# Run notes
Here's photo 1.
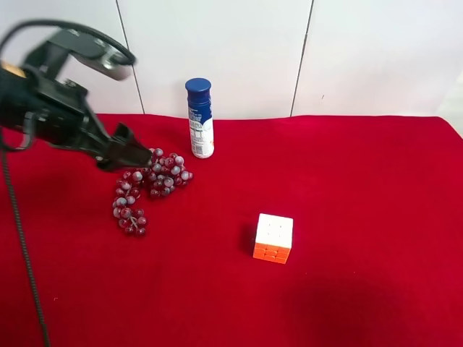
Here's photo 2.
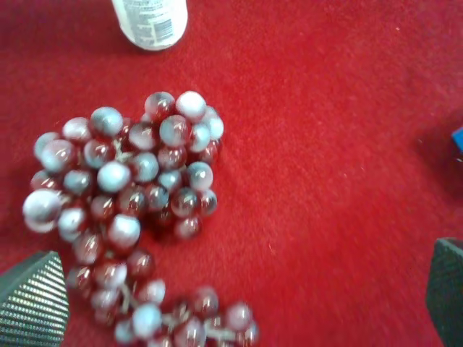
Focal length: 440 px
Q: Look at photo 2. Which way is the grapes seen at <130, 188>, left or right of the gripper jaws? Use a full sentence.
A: Measured against the claw, the grapes seen at <130, 188> lies left.
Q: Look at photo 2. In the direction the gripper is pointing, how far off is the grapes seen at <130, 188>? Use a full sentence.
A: Projected onto the approach axis, the distance from the fingertips to the grapes seen at <130, 188> comes to 14.0 centimetres.
